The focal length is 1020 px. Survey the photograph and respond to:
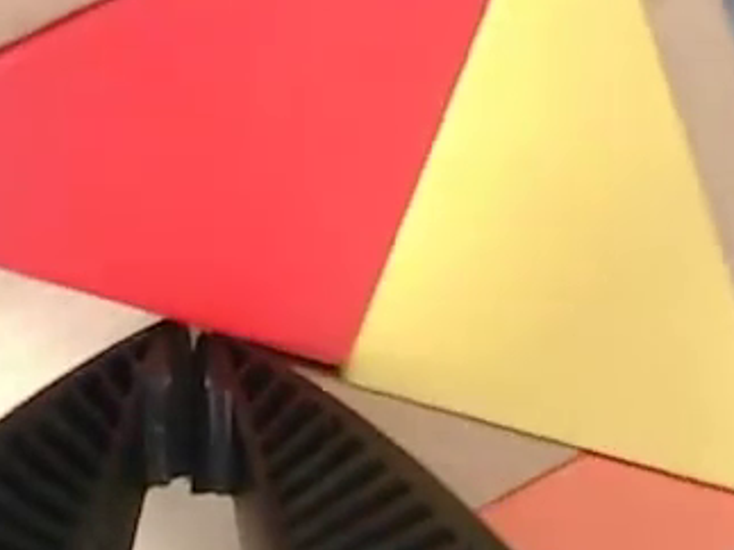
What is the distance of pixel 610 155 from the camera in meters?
0.138

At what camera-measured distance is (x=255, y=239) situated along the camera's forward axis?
0.129 metres

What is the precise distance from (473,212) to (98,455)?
0.058m

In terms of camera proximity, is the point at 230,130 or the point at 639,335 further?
the point at 639,335

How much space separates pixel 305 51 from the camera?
0.403 feet

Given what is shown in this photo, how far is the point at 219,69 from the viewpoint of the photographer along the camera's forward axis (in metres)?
0.121

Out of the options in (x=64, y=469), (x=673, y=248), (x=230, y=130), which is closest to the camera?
(x=64, y=469)

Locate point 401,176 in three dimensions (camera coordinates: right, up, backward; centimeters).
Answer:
(0.4, 1.3, -13.2)

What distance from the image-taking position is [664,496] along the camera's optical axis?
0.509 ft

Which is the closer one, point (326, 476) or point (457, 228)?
point (326, 476)

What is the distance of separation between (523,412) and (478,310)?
0.017m

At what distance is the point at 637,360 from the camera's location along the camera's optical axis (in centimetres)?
14.8

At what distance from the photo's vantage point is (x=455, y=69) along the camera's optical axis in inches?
5.08

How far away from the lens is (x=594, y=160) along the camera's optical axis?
137mm

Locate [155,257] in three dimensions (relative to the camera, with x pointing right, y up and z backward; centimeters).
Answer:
(-2.6, 0.2, -12.7)

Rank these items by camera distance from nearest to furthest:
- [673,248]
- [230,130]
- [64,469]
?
1. [64,469]
2. [230,130]
3. [673,248]

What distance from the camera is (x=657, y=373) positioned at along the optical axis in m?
0.149

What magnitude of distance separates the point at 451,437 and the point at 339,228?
35 millimetres

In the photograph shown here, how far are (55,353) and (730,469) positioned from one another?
9.7 centimetres

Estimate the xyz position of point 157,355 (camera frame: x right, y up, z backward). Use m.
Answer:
(-0.024, -0.009, -0.119)

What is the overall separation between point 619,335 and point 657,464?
0.021m

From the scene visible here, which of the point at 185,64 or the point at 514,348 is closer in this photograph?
the point at 185,64
